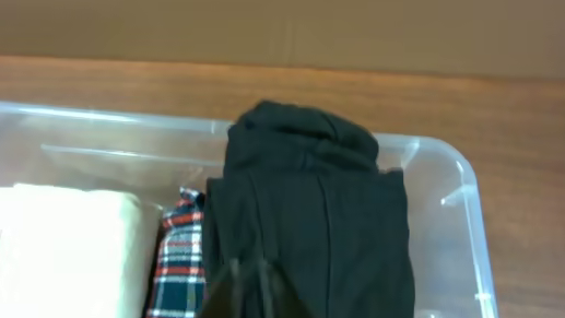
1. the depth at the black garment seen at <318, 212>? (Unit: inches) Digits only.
7.1
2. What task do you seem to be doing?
You seem to be putting folded clothes into a container or taking them out of it.
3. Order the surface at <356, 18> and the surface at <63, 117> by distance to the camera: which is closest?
surface at <63, 117>
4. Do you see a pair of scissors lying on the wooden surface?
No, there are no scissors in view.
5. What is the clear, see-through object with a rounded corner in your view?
It is a clear plastic bin.
